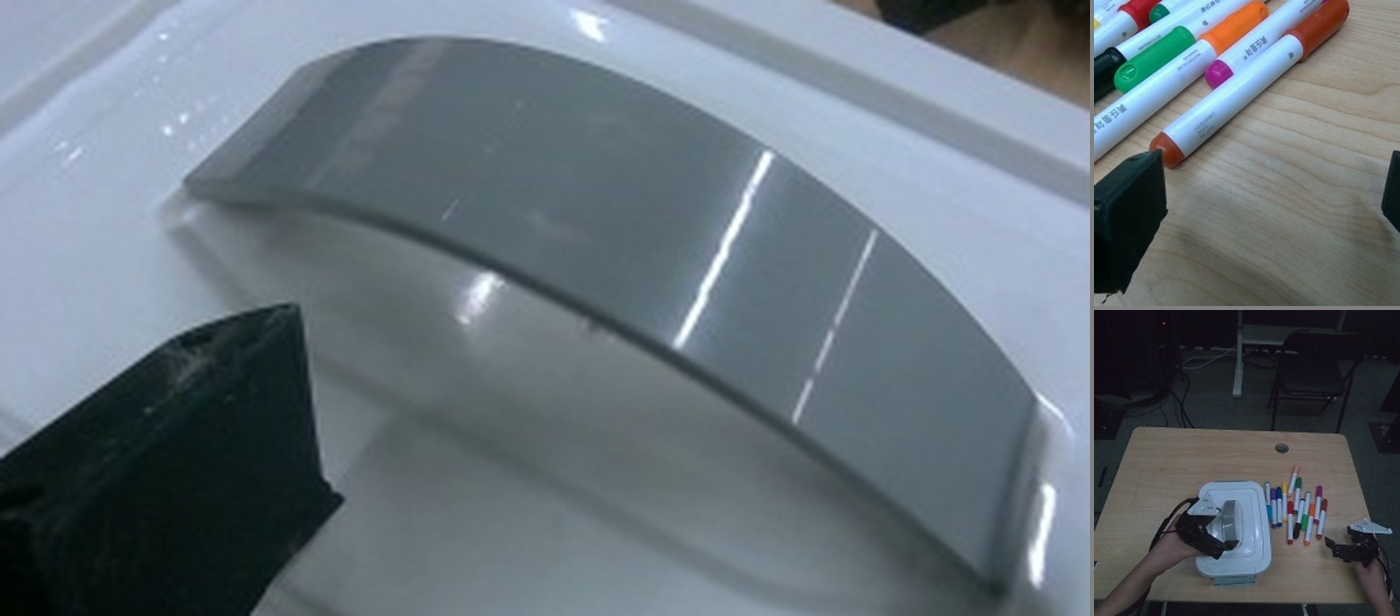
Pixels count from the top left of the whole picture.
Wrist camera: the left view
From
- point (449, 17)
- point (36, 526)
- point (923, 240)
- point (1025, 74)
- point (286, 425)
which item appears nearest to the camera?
point (36, 526)

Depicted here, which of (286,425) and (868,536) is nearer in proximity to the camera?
(286,425)

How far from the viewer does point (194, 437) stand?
0.073 metres

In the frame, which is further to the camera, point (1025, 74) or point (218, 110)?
point (1025, 74)

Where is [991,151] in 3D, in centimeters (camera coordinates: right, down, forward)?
(12.5, -4.4, 22.0)

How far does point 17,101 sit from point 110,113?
0.79 inches

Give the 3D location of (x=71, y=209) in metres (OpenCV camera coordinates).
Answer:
(-0.113, -0.024, 0.217)

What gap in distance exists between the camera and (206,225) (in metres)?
0.210

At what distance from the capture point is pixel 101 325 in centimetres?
19.9

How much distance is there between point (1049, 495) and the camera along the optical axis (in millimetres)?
170

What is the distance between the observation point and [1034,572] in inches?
6.35

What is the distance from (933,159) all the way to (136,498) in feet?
0.715

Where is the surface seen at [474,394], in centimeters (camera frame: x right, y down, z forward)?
(-1.4, 1.9, 18.4)

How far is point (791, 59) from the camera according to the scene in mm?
236

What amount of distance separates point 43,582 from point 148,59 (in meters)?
0.215

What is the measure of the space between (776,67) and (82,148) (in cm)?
18.7

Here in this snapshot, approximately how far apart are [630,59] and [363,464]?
5.48 inches

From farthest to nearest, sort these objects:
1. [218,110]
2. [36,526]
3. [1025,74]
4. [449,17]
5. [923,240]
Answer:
[1025,74], [449,17], [218,110], [923,240], [36,526]

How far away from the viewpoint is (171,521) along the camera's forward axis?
0.071 meters

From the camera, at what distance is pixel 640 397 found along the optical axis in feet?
0.591

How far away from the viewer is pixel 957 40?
0.351 meters

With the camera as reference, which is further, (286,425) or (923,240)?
(923,240)

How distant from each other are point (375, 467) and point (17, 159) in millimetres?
127
